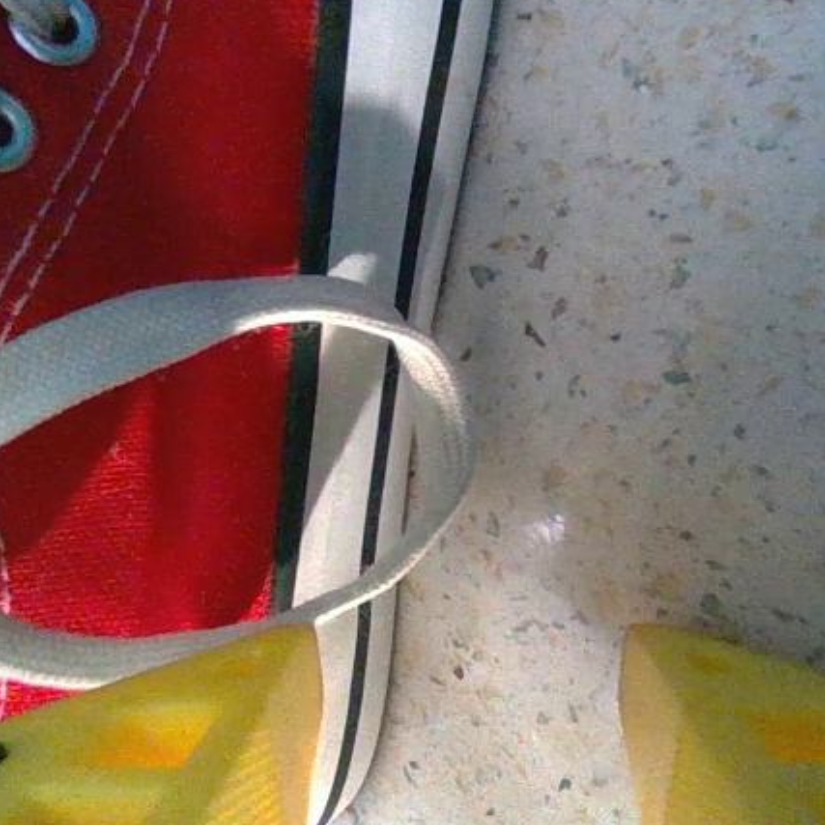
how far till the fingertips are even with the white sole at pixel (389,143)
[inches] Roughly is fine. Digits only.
1

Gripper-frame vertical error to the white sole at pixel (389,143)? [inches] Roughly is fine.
up 2

